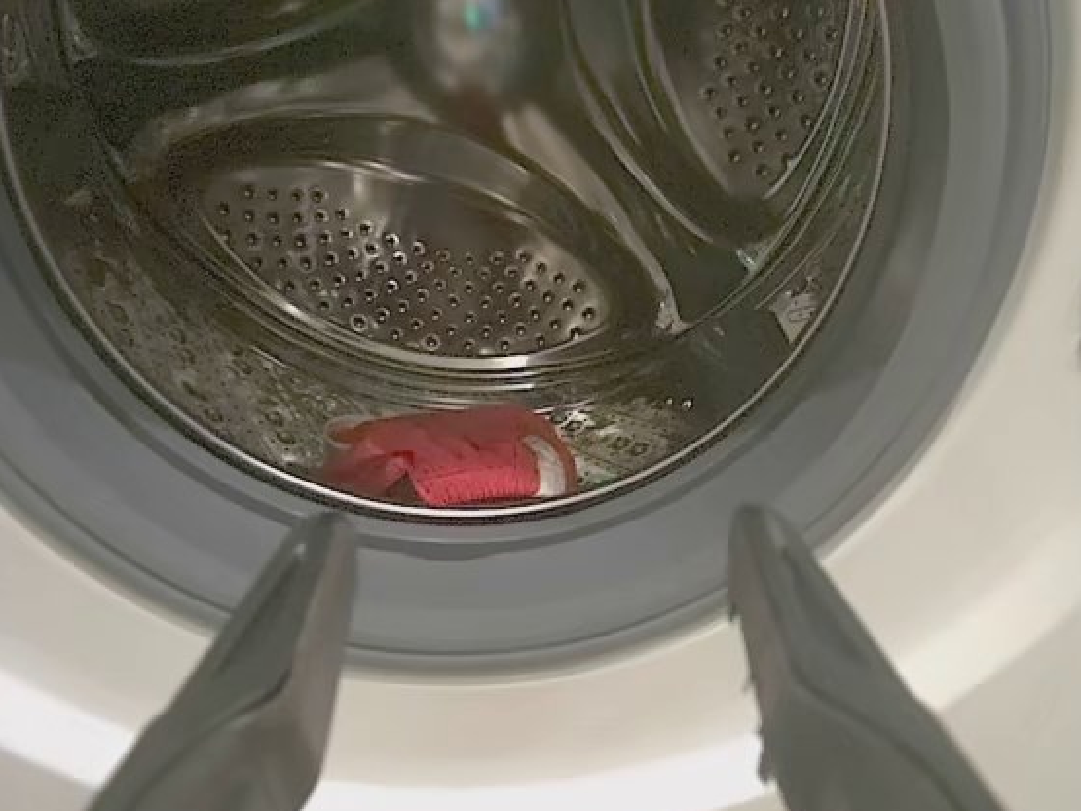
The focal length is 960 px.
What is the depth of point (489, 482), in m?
0.439
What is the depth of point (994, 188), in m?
0.259
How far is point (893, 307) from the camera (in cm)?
29.0
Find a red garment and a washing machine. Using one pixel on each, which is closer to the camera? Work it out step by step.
Red garment: pixel (472, 457), depth ≈ 44.4 cm
Washing machine: pixel (914, 131), depth ≈ 26.8 cm
Compare the depths: 26.8 < 44.4
Closer: washing machine
